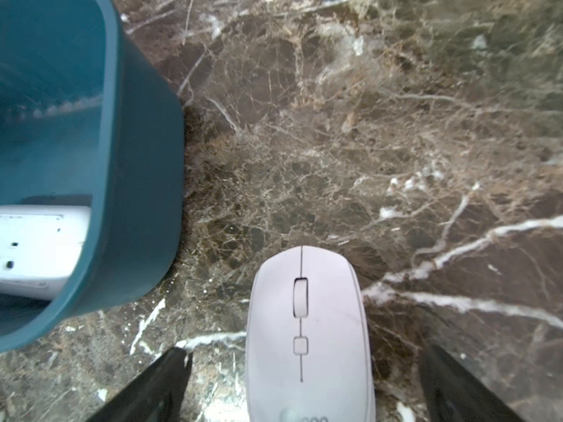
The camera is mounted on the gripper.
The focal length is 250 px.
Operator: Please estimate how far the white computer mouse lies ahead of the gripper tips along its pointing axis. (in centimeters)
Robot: 0.7cm
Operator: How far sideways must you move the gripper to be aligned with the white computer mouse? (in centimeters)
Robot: Right 0.3cm
